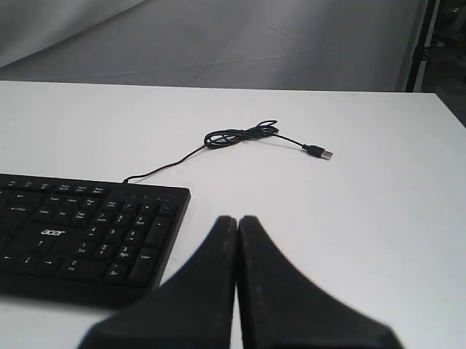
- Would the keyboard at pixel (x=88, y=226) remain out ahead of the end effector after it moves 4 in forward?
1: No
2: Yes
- 2
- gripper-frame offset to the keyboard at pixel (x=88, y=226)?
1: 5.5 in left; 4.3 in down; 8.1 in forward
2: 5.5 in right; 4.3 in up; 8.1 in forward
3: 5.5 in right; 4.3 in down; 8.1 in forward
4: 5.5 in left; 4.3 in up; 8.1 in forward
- 1
